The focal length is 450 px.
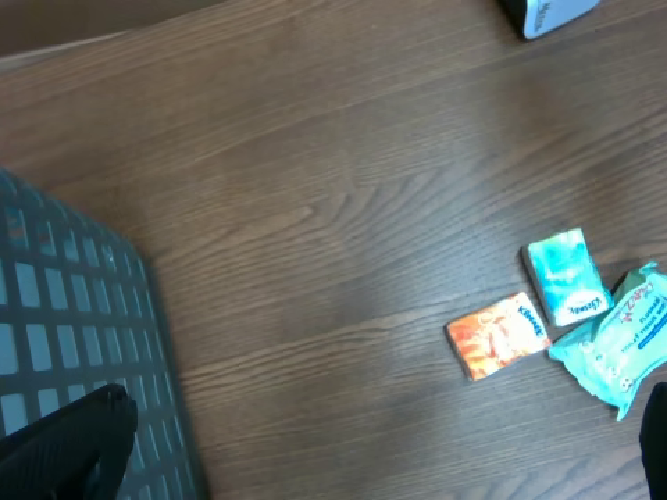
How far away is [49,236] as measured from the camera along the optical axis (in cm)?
30.0

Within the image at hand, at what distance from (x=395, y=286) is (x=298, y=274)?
0.308 ft

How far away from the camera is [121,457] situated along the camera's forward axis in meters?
0.096

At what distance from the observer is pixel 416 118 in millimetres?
442

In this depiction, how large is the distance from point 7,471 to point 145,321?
358mm

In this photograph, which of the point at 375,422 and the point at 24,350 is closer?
the point at 24,350

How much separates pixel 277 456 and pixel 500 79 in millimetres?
416

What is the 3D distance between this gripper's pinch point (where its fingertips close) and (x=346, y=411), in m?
0.332

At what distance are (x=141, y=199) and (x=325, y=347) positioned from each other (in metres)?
0.246

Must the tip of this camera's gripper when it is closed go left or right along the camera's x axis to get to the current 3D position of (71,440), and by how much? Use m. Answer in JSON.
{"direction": "left", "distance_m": 0.051}

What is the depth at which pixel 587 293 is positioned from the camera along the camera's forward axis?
35.6 cm

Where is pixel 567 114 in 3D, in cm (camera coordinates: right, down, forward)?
(22.6, -13.1, 41.4)

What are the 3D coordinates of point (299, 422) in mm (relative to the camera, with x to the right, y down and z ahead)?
(-30, 157, 414)

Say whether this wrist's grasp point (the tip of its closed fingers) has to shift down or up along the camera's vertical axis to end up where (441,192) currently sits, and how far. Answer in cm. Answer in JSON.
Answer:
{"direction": "up", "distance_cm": 8.9}

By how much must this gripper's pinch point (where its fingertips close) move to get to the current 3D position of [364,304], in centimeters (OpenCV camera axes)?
(2.2, 1.7, 32.5)

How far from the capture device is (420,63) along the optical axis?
451 mm

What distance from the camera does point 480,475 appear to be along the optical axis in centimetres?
37.7

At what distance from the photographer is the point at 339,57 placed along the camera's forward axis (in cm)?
46.8

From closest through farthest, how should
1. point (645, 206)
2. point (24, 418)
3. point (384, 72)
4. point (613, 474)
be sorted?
point (24, 418) < point (613, 474) < point (645, 206) < point (384, 72)

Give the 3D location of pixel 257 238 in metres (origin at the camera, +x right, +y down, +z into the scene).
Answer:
(-0.073, -0.012, 0.451)

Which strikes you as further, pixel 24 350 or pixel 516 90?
pixel 516 90

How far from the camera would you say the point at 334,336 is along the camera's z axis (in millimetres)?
421

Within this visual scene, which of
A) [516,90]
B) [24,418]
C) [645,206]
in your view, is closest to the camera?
[24,418]

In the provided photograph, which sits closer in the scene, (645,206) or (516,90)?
(645,206)

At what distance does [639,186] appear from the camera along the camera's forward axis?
0.390 m

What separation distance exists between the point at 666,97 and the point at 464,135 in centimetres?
19.4

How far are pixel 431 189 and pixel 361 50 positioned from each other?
16.6 centimetres
